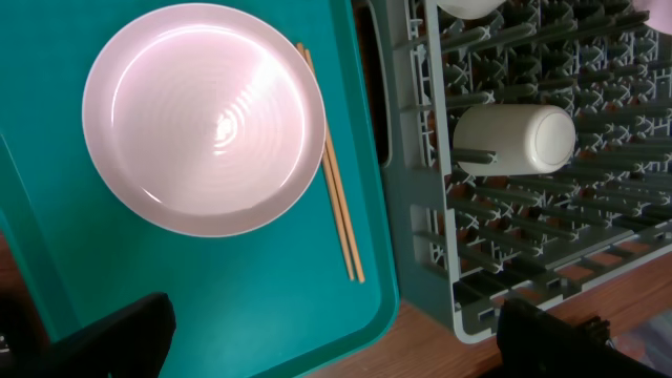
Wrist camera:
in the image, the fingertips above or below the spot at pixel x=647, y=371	above
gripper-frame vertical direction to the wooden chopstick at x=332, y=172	down
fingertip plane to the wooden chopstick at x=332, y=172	9.4 inches
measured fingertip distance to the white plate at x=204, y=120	9.5 inches
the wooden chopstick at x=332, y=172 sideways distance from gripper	left 0.2 inches
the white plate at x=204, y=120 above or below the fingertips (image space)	above
